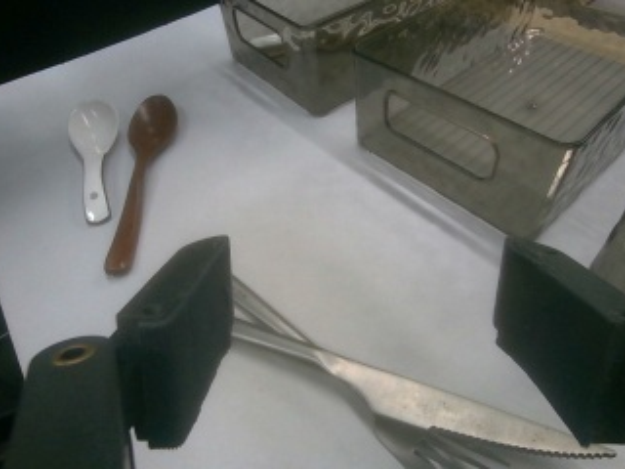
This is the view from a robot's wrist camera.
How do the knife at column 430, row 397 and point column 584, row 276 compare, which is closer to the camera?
Point column 584, row 276
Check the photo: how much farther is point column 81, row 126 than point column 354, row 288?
4.6 inches
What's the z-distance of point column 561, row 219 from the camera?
10.3 inches
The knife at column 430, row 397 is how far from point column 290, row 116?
10.2 inches
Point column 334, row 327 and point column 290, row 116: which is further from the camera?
Point column 290, row 116
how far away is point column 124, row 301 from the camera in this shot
10.2 inches
